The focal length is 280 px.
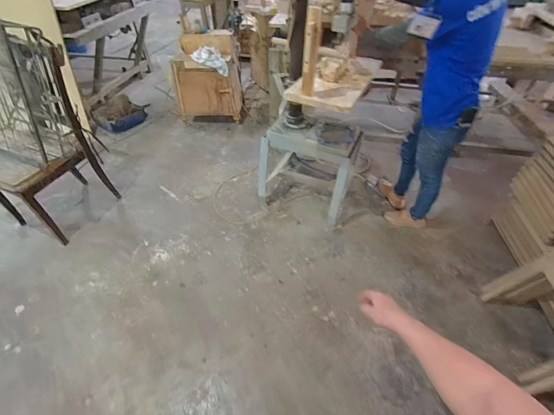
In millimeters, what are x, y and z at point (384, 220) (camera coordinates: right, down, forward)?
(715, 84, 1865)

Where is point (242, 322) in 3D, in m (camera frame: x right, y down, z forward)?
(-0.171, 0.572, 1.437)

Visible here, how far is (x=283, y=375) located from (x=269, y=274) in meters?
0.511

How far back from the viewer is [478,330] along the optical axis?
1349 millimetres

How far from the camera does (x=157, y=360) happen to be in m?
1.324

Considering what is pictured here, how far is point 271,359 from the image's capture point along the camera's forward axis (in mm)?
1290

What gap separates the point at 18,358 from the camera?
1.331m

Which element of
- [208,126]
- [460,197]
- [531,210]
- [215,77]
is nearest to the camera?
[531,210]

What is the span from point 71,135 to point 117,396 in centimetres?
134.5

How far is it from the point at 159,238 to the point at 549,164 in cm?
217.4

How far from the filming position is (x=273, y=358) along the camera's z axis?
1.291 meters

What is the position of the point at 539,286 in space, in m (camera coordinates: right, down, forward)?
(1.270, 0.384, 1.340)

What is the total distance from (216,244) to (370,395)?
43.91 inches

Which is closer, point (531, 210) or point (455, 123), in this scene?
point (455, 123)

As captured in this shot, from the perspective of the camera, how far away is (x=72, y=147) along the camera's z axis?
1590 millimetres

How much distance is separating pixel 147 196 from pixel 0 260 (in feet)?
2.810

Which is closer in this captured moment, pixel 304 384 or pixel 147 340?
pixel 304 384

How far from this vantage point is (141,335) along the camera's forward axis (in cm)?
140.8

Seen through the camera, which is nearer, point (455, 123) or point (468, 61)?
point (468, 61)

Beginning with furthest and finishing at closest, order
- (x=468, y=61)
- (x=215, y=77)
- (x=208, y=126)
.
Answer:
(x=208, y=126), (x=215, y=77), (x=468, y=61)

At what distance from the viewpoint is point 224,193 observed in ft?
6.779

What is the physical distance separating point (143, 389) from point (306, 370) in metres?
0.703

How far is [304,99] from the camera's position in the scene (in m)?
1.213
